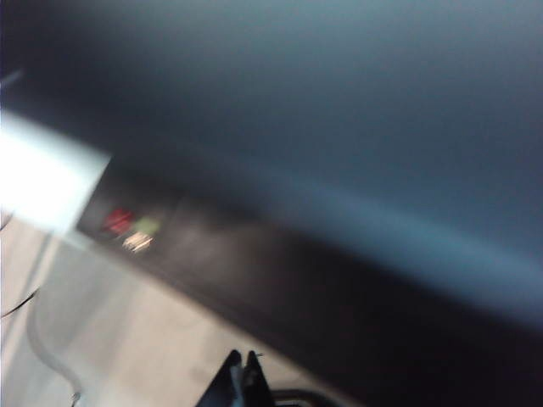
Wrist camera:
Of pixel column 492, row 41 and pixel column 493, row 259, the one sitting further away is pixel column 492, row 41.
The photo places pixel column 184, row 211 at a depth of 22.9 centimetres.
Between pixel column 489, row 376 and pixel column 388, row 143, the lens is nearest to pixel column 489, row 376.
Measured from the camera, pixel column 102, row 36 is 33.4 centimetres away.
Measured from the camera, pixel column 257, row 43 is 24.3 centimetres away.
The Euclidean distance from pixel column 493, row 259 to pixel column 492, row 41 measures 10.1 centimetres.
